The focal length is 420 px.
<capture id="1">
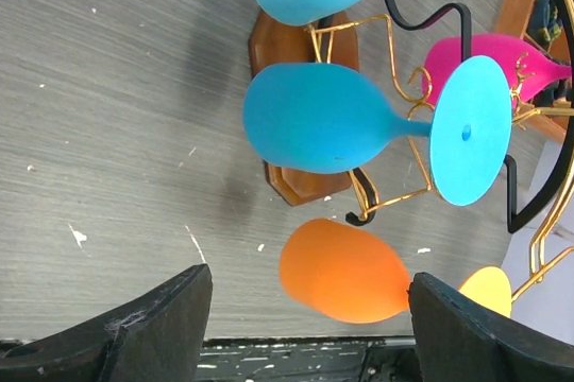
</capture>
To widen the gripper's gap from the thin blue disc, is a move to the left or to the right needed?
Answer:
left
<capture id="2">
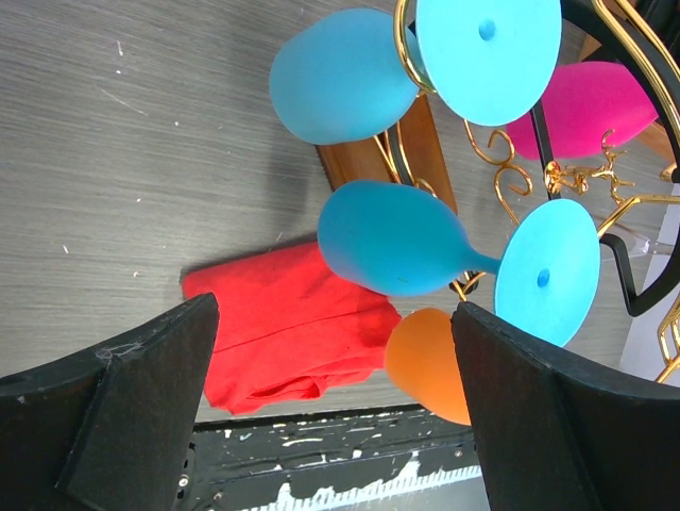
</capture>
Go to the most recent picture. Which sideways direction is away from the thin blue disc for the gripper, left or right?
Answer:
left
